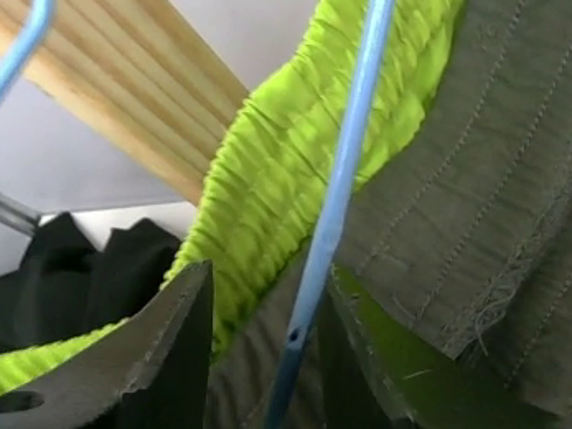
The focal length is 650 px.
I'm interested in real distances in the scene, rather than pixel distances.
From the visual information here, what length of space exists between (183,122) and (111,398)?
15.2 cm

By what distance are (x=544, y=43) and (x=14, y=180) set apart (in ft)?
2.254

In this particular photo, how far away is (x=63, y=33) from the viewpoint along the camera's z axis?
0.558 ft

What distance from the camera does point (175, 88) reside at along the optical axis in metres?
0.210

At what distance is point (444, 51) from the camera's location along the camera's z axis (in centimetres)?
20.2

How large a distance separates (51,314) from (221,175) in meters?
0.451

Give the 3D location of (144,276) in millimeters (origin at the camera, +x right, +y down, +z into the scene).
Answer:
(-121, 50, 549)

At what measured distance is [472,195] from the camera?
187 mm

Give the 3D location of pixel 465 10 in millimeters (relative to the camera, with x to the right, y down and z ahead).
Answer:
(55, -63, 200)

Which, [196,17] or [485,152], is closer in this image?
[485,152]

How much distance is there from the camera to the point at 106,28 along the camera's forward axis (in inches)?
7.17

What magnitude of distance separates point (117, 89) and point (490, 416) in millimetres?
152

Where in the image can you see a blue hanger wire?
(348,142)

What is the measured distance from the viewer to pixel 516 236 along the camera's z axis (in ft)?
0.591

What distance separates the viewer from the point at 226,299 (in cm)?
16.8

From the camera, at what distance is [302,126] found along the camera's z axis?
0.552ft

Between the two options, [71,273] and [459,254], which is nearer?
[459,254]

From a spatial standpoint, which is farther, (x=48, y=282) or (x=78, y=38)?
(x=48, y=282)
